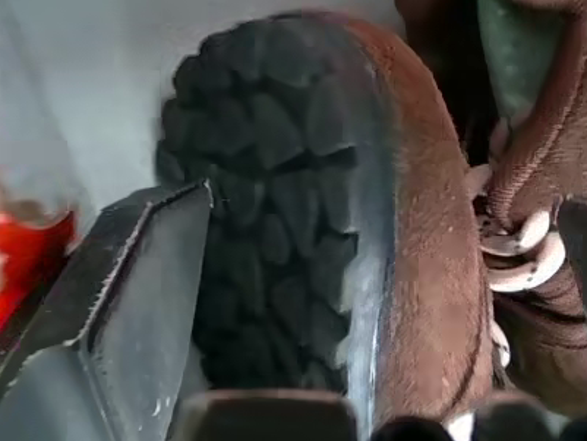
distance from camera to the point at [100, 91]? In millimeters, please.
Roughly 120 millimeters.
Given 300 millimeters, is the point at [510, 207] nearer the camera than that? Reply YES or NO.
YES.
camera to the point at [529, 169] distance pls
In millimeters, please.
Roughly 125 millimeters.
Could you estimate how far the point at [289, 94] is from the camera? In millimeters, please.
Roughly 107 millimeters.
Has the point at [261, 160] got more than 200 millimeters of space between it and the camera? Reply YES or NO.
NO.
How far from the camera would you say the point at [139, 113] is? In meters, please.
Roughly 0.125 meters.
